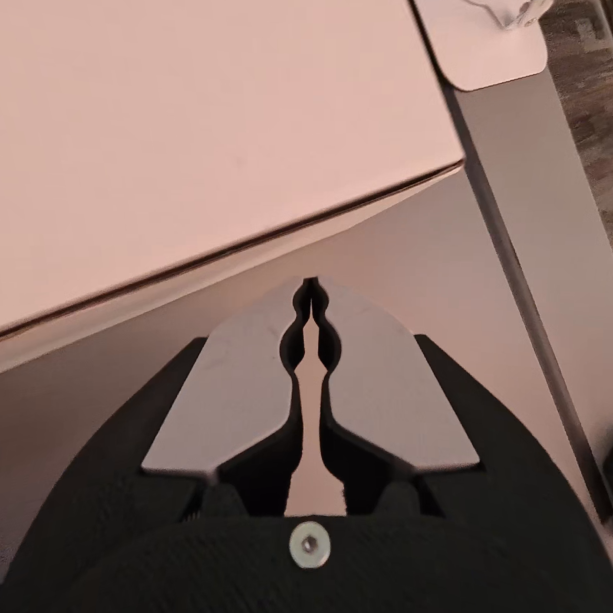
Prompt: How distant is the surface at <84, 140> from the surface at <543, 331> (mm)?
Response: Close to 371 millimeters.

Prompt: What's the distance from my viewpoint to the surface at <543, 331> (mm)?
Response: Its depth is about 325 millimeters.

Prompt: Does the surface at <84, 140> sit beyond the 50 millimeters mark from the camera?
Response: yes

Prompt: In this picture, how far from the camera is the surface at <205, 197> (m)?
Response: I'd say 0.104 meters.

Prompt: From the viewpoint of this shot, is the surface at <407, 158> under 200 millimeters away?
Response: yes

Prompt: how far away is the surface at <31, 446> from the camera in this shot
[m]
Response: Somewhere near 0.170 meters.

